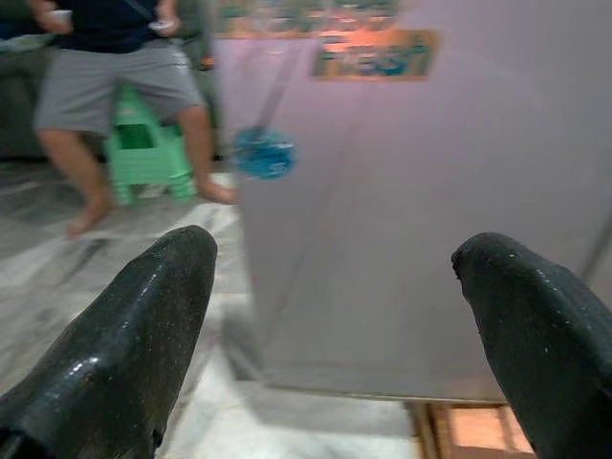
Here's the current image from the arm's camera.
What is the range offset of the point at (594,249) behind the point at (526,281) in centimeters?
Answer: 37.7
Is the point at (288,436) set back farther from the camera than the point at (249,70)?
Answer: yep
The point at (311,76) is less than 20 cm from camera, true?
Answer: nope
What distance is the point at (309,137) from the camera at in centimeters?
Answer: 41.5
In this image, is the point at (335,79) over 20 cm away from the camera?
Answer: yep
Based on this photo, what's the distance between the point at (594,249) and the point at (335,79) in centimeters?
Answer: 36.0
